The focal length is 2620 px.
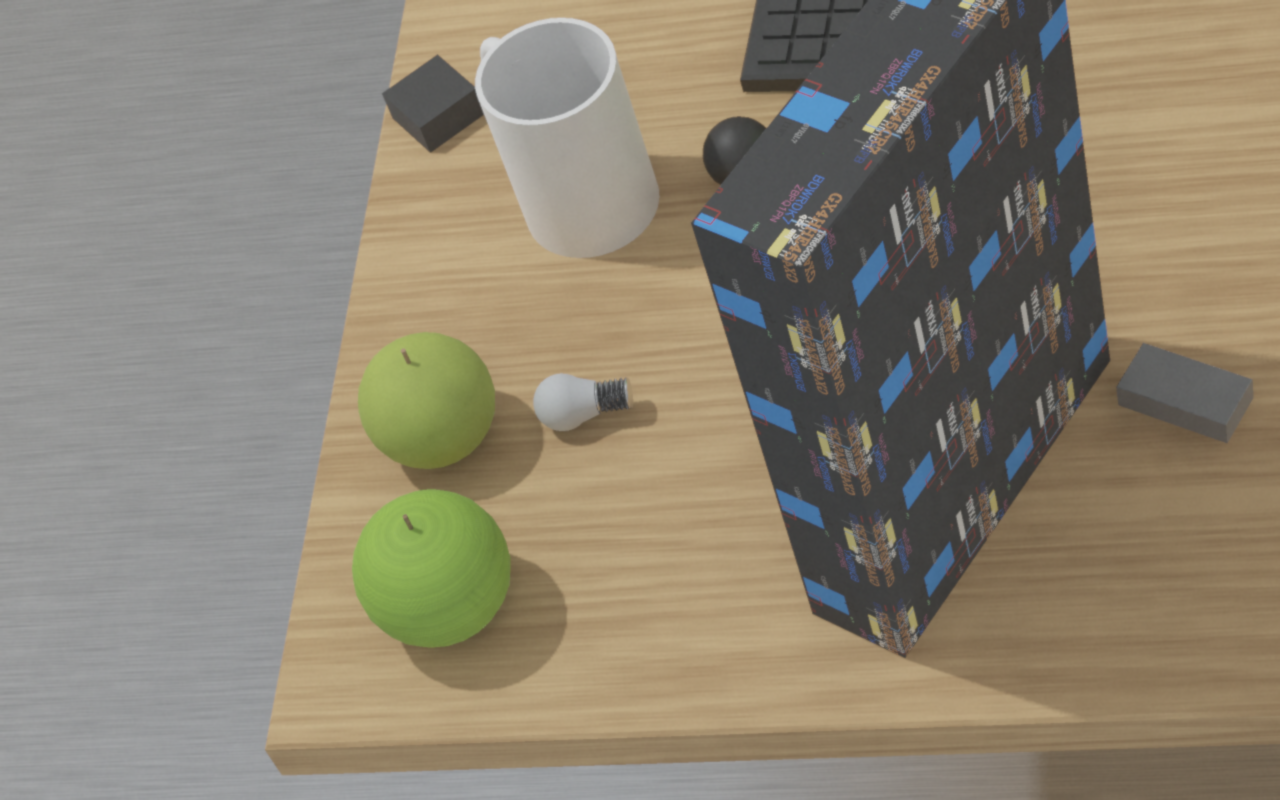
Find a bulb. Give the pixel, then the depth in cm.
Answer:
(578, 400), 132.8 cm

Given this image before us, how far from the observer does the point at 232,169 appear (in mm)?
2603

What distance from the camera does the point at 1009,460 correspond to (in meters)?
1.24

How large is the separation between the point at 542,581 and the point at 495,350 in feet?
0.50

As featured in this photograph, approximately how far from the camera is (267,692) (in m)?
2.22

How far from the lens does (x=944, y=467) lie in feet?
3.87

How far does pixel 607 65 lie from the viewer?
4.530 feet

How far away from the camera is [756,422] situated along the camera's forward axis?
1.12 metres

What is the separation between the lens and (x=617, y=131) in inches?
53.58

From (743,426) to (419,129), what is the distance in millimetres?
284

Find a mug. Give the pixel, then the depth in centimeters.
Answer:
(574, 154), 135.2 centimeters

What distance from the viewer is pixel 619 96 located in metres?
1.35

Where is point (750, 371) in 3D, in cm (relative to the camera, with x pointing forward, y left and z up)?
(109.1, -4.6, 1.2)

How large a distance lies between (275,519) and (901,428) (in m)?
1.28

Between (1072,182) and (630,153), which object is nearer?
(1072,182)

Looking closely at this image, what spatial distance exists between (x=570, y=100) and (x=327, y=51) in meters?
1.30

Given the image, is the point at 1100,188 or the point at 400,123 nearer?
the point at 1100,188

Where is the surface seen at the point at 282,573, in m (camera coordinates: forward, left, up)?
(2.290, 0.312, -0.151)

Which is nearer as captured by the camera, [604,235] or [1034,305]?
[1034,305]
